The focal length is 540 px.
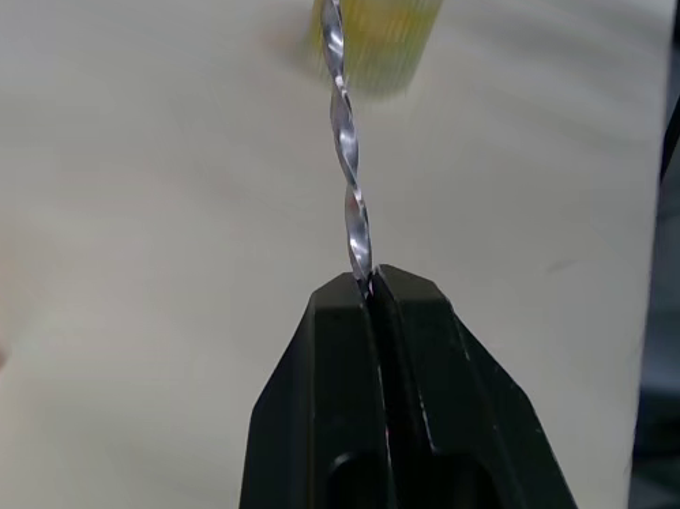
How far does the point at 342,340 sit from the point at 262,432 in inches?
0.60

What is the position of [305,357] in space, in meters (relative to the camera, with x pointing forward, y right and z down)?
(0.071, -0.004, 0.013)

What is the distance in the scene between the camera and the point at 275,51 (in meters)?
0.306

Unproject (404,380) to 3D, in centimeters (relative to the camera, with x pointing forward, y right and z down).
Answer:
(6.7, 0.8, 1.5)

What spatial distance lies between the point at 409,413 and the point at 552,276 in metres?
0.208

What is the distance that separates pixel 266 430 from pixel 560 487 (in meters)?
0.034

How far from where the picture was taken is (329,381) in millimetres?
65

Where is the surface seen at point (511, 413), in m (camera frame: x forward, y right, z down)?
(0.066, 0.020, 0.019)

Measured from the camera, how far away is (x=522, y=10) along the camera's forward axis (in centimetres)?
38.6

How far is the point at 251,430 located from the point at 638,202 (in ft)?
0.951

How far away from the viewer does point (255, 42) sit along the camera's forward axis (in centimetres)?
30.6

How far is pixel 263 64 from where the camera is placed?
0.297m

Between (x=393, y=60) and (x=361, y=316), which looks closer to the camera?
(x=361, y=316)

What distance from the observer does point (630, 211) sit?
0.289m

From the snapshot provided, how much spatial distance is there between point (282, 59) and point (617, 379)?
23.3 cm

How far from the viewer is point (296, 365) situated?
7.1cm

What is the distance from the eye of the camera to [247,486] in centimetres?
6.1

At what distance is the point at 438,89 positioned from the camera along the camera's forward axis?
0.318m

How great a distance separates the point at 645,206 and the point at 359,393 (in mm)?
286
